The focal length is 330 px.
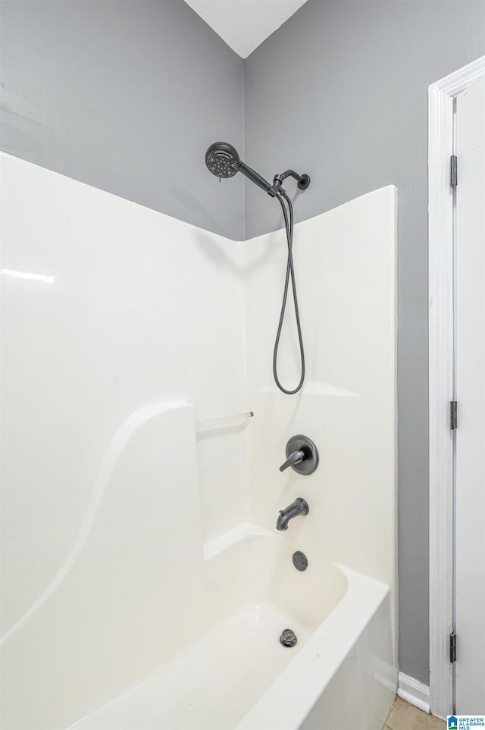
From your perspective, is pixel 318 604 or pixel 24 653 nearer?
pixel 24 653

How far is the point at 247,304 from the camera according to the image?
5.38 feet

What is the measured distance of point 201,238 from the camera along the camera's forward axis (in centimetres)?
145

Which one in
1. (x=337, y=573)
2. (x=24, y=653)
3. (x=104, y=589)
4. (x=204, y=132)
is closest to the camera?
(x=24, y=653)

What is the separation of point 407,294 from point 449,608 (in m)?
1.04

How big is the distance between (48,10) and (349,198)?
1.17 m

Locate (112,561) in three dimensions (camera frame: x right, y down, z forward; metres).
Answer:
(-0.42, 0.63, 1.06)

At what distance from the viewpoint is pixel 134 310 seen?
120cm

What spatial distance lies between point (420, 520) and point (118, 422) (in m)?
1.09

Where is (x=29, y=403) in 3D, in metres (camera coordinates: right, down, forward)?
(-0.61, 0.11, 0.94)

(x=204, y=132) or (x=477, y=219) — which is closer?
(x=477, y=219)

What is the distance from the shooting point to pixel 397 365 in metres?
1.18

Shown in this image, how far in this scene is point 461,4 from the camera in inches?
40.9

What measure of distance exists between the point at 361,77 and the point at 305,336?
3.35 feet

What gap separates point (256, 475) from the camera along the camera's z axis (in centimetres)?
161

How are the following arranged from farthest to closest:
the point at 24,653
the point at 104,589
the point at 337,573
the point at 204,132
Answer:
the point at 204,132
the point at 337,573
the point at 104,589
the point at 24,653

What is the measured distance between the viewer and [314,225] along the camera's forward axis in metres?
1.37

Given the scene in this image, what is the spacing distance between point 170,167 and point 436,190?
3.32 feet

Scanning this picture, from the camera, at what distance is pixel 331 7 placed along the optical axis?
1395 millimetres

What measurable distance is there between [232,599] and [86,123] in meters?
1.91

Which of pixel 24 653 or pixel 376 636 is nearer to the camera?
pixel 24 653

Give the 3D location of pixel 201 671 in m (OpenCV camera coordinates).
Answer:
(-0.15, 1.10, 1.19)

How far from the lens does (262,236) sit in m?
1.59
